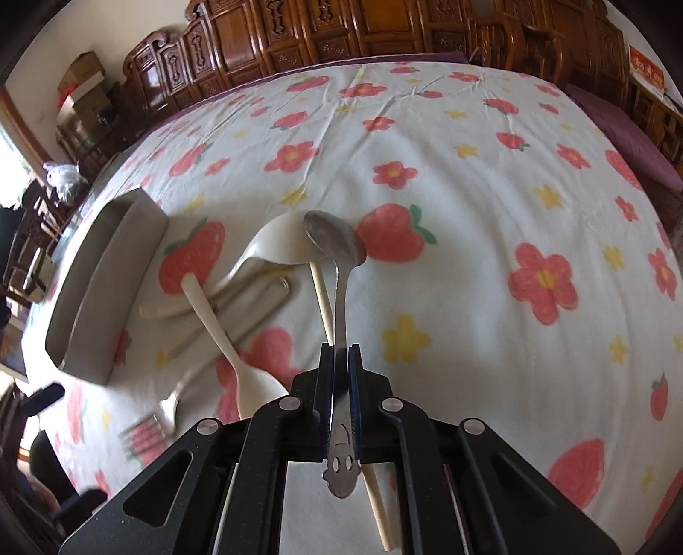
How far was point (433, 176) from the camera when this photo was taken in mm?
185

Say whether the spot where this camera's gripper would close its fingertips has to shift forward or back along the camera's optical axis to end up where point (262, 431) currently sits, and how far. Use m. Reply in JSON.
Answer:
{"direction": "back", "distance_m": 0.064}

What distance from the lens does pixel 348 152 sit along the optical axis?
222 millimetres

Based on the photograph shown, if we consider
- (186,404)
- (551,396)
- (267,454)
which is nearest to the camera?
(267,454)

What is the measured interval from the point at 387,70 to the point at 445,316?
1.465ft

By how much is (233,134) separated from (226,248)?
0.234 m

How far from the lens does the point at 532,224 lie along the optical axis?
0.479 feet

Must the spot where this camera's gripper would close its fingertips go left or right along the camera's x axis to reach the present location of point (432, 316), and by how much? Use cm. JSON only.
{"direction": "right", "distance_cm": 4.9}

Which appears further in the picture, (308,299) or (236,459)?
(308,299)

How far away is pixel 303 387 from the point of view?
9.1 centimetres

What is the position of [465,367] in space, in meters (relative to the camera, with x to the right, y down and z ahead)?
(0.064, 0.041, 0.119)

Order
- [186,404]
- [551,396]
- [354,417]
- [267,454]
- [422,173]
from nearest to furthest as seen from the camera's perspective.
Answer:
[267,454] < [354,417] < [551,396] < [186,404] < [422,173]

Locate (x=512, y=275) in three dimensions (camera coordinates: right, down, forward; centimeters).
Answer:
(10.4, -0.8, 13.5)

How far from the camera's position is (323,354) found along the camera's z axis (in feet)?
0.364

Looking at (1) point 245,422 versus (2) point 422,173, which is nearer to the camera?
(1) point 245,422

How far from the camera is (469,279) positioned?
5.53 inches

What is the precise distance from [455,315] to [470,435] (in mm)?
81

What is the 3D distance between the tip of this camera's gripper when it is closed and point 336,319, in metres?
0.021

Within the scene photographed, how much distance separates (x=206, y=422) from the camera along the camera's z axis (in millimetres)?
66

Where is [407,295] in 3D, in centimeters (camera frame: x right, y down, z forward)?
(3.8, 0.4, 14.5)

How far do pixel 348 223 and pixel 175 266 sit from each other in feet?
0.522

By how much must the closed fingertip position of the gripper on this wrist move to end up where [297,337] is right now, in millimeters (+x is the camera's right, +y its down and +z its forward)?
(-26, -8, 19)

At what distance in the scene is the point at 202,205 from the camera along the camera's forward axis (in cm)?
23.9

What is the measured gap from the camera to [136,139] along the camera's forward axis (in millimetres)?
1115

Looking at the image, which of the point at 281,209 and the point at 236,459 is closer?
the point at 236,459

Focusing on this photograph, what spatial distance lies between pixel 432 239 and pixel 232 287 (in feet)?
0.458

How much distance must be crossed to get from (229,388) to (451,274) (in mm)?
149
